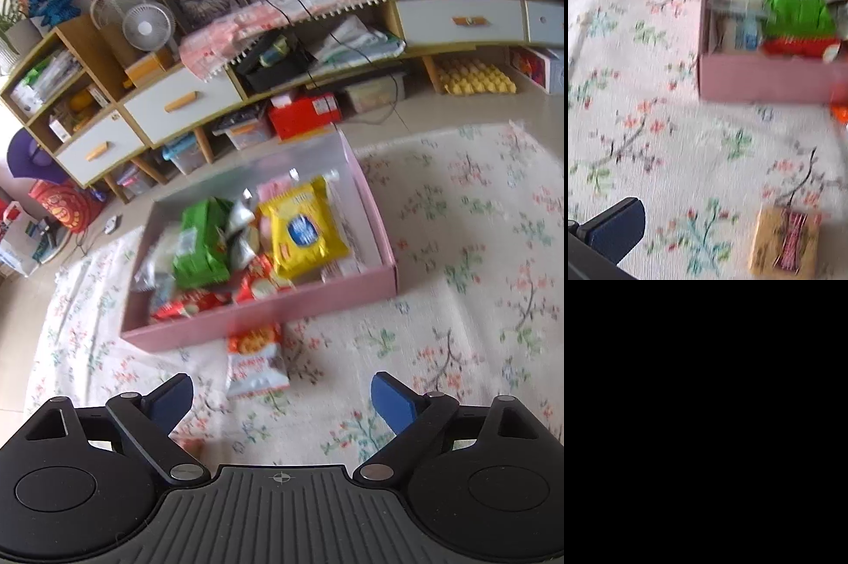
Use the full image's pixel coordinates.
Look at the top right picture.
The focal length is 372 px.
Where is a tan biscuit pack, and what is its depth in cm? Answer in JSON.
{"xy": [786, 246], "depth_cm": 18.5}
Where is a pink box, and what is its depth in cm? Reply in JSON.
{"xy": [842, 79], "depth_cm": 25.1}
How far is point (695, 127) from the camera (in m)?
0.25
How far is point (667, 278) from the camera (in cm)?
18.6
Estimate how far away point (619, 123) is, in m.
0.24
